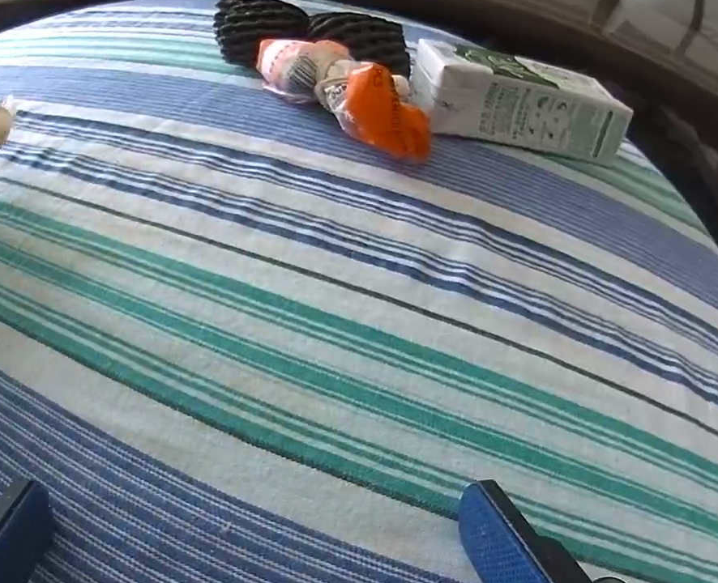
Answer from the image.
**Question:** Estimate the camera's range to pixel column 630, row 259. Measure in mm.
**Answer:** It's roughly 203 millimetres from the lens.

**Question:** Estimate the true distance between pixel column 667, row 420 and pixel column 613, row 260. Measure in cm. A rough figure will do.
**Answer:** It's about 8 centimetres.

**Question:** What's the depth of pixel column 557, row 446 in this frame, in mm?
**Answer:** Roughly 133 millimetres from the viewpoint.

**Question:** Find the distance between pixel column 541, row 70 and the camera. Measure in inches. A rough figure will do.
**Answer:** It's 10 inches away.

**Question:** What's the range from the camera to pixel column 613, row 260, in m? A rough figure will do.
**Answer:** I'd estimate 0.20 metres.

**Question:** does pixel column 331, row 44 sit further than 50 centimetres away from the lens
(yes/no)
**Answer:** no

